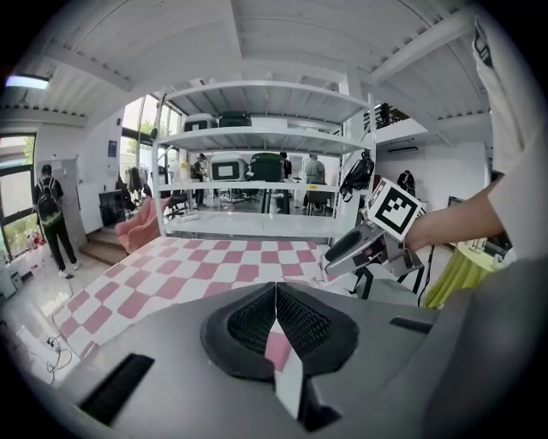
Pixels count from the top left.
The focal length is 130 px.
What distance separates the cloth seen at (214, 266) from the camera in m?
0.39 m
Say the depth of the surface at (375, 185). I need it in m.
3.59 m
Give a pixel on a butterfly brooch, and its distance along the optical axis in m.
I don't see the butterfly brooch anywhere in the frame.
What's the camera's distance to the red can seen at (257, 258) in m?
This image doesn't seem to have a red can in it.
